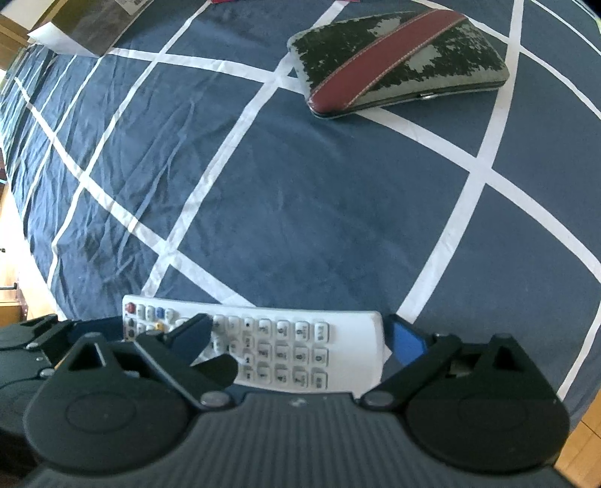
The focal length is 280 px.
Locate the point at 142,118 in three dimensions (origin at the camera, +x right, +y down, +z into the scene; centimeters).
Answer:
(-14.3, -12.2, 20.8)

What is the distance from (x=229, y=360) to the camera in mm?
121

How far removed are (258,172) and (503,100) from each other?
0.19 meters

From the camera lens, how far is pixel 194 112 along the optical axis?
7.62 inches

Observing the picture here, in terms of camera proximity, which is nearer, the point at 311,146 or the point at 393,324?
the point at 393,324

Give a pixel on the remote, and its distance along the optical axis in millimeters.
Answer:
(285, 349), 127 millimeters

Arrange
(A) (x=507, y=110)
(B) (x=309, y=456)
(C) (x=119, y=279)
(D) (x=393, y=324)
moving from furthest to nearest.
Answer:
(C) (x=119, y=279) → (A) (x=507, y=110) → (D) (x=393, y=324) → (B) (x=309, y=456)

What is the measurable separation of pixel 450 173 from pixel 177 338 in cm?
17.1

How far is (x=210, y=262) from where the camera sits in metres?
0.18

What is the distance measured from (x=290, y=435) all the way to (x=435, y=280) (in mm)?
132

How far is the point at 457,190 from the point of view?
0.15 metres

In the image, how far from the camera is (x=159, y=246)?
7.52 inches

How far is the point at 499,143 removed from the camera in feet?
0.46

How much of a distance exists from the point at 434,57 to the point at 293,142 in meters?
0.11

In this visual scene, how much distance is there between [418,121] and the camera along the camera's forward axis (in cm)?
15.5

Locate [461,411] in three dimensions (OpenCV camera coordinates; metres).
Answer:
(0.036, 0.035, 0.046)

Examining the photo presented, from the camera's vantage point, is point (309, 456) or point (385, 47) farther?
point (385, 47)

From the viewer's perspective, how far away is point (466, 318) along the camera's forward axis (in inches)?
5.56
